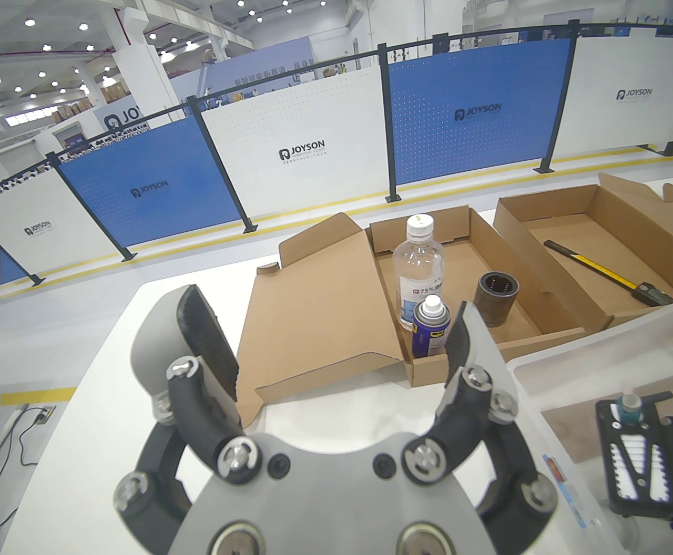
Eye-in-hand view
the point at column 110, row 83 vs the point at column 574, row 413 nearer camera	the point at column 574, row 413
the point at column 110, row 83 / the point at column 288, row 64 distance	1.78 meters
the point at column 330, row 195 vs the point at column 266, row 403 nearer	the point at column 266, row 403
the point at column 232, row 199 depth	2.38 meters
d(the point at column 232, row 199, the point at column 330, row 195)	0.95 meters
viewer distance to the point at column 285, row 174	2.27 meters
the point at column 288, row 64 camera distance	2.00 meters
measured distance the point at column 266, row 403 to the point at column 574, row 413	0.39 meters
